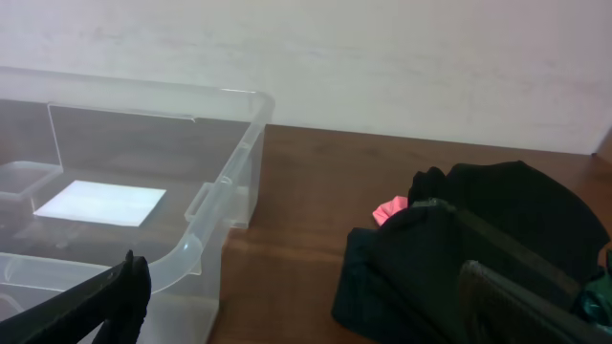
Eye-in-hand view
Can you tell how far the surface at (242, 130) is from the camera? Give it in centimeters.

Close to 37.1 centimeters.

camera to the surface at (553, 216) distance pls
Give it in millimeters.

That's 239 millimeters.

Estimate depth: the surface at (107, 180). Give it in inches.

The camera is 15.8 inches from the surface at (107, 180).

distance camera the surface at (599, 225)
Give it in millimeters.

Depth: 239 millimeters.

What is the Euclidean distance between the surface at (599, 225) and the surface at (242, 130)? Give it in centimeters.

They're about 34.2 centimeters apart.

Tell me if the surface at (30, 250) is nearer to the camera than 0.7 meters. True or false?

true

